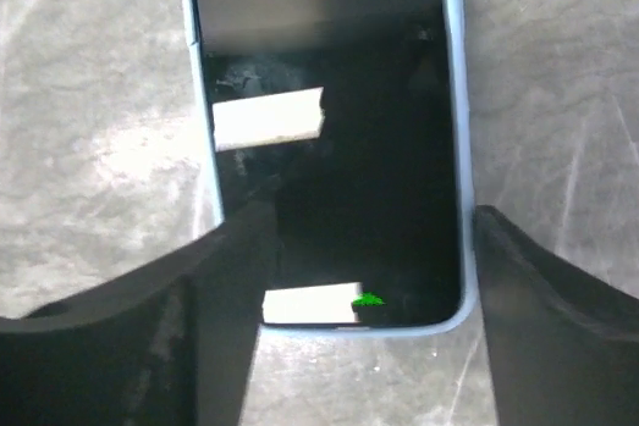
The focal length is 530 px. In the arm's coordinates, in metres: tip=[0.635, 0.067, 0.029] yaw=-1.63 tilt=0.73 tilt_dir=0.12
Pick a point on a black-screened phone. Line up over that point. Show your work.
Black-screened phone: at (329, 138)
Where the gripper would land: (374, 210)
Gap right in the picture ≈ -0.012 m
Gap up in the picture ≈ 0.021 m
Picture right, in the arm's axes = (cos(yaw), sin(yaw)) = (cos(-1.63), sin(-1.63)) = (-0.059, -0.998)
Picture up, in the arm's axes = (-sin(yaw), cos(yaw)) = (0.998, -0.059)
Move = gap right × picture right + gap up × picture up = -0.012 × (-0.059, -0.998) + 0.021 × (0.998, -0.059) = (0.022, 0.011) m
Target = tip + move = (0.635, 0.067) + (0.022, 0.011) = (0.657, 0.078) m
Distance to move = √(0.022² + 0.011²) = 0.025 m
Lined up before the move (within 0.02 m)? 0.025 ≥ 0.02, so no
